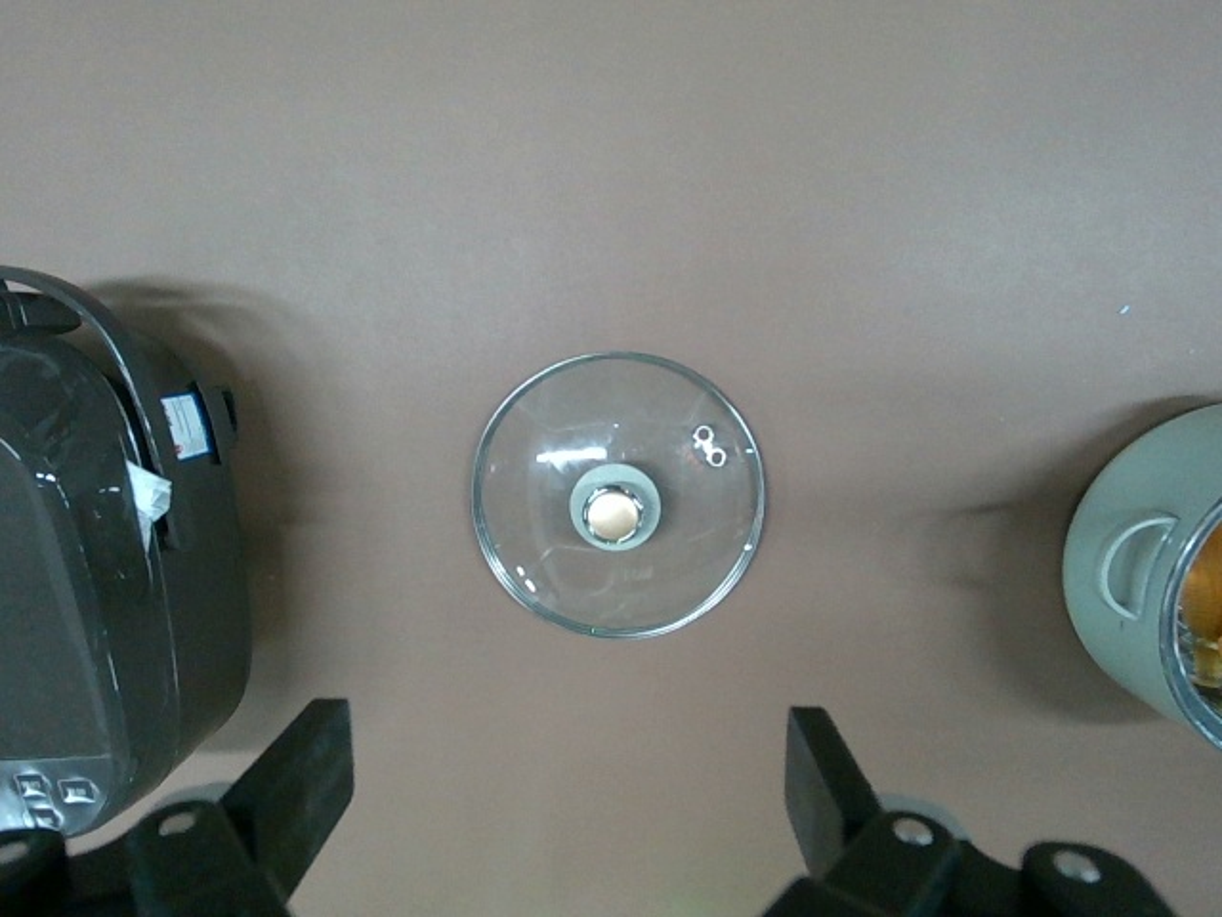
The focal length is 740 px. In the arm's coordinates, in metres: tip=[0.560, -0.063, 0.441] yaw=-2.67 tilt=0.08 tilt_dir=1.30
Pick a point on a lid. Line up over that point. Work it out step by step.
Lid: at (617, 491)
Where the gripper would land: (633, 468)
Gap right in the picture ≈ -0.011 m
Gap up in the picture ≈ -0.013 m
Picture right, in the arm's axes = (cos(yaw), sin(yaw)) = (cos(-2.67), sin(-2.67)) = (-0.891, -0.454)
Picture up, in the arm's axes = (-sin(yaw), cos(yaw)) = (0.454, -0.891)
Move = gap right × picture right + gap up × picture up = -0.011 × (-0.891, -0.454) + (-0.013) × (0.454, -0.891) = (0.004, 0.017) m
Goal = tip + move = (0.560, -0.063) + (0.004, 0.017) = (0.564, -0.046) m
Length of the move = √(0.004² + 0.017²) = 0.017 m
Already lined up (within 0.02 m)? 0.017 < 0.02, so yes
